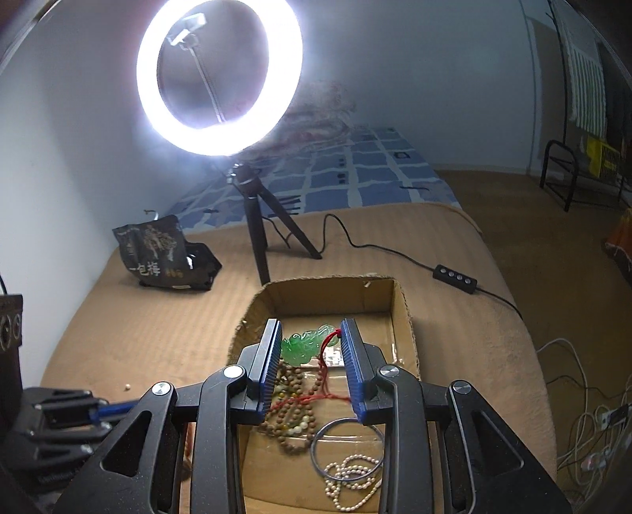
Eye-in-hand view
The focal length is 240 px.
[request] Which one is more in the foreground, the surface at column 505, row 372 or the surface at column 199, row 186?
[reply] The surface at column 505, row 372
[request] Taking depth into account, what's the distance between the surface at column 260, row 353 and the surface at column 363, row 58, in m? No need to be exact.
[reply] Approximately 1.57 m
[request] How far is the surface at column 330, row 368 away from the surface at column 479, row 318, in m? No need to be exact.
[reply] Approximately 0.20 m
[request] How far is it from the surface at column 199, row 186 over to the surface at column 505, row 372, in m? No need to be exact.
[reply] Approximately 1.20 m
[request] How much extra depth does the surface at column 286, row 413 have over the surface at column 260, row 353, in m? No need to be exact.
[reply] Approximately 0.13 m
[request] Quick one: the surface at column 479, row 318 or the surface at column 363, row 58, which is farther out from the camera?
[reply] The surface at column 363, row 58
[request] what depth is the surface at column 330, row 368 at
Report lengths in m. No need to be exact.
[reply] Approximately 0.25 m
